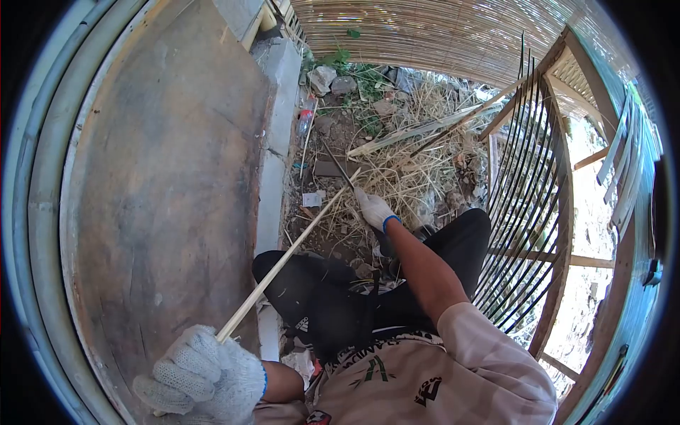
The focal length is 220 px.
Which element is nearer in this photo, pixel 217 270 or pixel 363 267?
pixel 217 270

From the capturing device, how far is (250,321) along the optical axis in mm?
629

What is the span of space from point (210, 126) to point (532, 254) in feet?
3.208

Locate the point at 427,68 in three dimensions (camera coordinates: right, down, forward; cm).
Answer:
(50.8, -78.9, 95.1)

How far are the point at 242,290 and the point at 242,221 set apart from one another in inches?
8.78

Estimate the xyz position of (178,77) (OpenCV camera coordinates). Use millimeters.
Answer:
(-361, -300, 328)

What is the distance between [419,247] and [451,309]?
0.148 metres

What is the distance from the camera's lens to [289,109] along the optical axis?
894 millimetres

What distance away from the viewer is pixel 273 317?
2.732 feet

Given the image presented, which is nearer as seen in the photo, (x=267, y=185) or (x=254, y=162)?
(x=254, y=162)

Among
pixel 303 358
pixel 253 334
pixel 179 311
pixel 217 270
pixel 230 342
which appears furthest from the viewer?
pixel 303 358

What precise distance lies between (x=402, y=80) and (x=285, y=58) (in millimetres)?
611

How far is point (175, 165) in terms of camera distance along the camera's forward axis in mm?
368

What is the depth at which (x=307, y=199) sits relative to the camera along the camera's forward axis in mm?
981

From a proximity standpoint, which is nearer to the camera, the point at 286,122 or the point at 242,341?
the point at 242,341

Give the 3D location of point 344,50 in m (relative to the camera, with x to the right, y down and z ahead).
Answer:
(0.039, -0.771, 0.855)

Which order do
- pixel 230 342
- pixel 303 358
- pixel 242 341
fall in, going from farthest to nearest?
pixel 303 358, pixel 242 341, pixel 230 342

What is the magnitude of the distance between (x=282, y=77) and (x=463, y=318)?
3.227ft

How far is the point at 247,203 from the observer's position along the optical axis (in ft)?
2.194

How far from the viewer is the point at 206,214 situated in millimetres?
472

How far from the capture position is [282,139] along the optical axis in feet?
2.876

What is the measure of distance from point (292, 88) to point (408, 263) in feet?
3.031

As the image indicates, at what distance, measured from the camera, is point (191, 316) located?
1.232 ft
